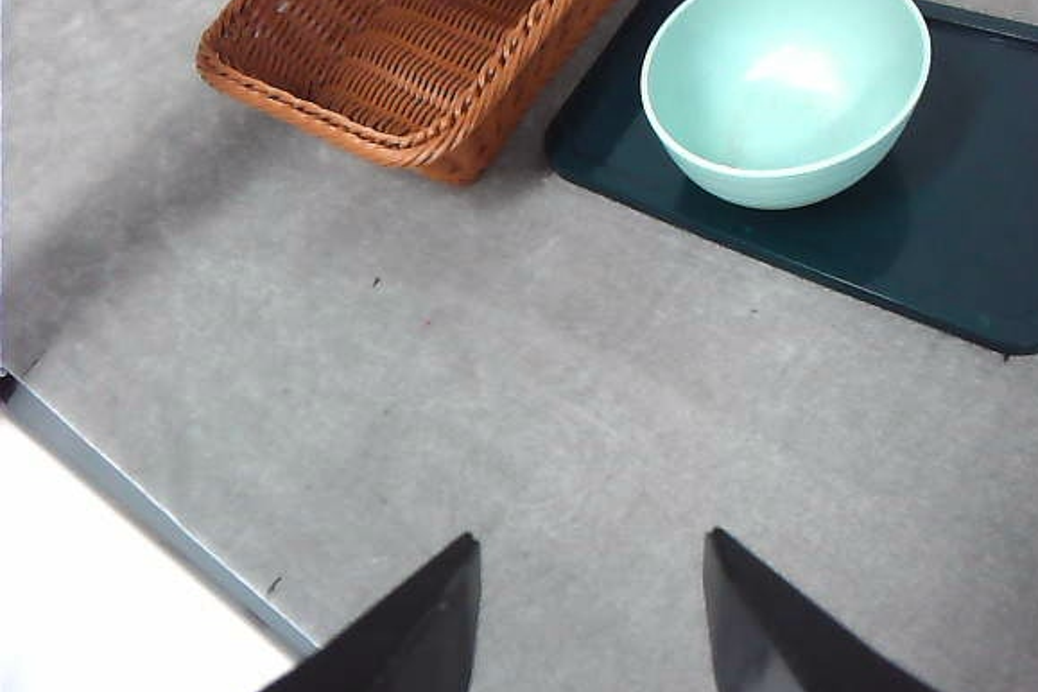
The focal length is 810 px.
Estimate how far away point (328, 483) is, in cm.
38.2
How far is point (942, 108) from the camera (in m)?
0.385
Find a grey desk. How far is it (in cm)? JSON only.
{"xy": [540, 388], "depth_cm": 37.6}
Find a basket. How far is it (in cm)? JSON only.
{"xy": [386, 63], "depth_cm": 48.6}
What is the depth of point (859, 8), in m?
0.366
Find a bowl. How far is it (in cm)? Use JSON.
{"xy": [787, 83], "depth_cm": 40.1}
